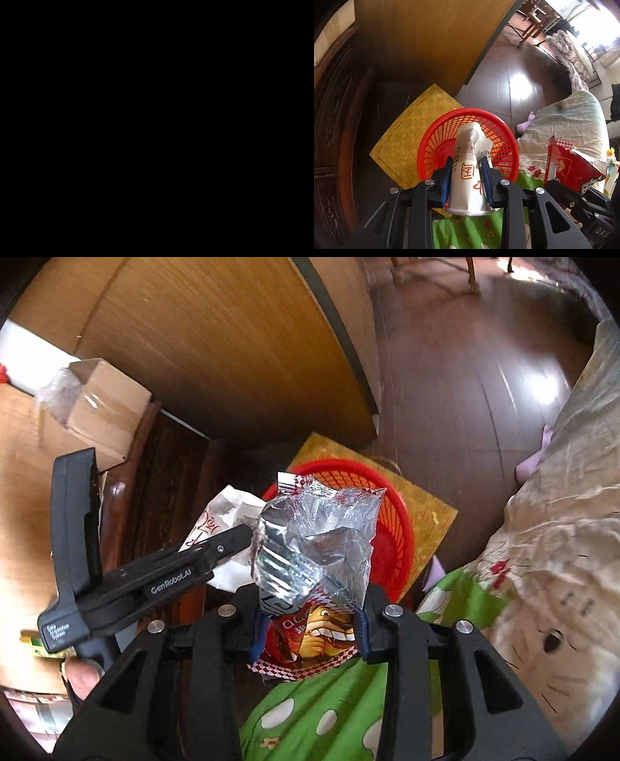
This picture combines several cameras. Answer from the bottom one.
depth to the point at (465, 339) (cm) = 57.9
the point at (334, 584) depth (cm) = 8.2
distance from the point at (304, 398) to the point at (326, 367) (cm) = 11.5
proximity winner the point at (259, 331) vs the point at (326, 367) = point at (259, 331)
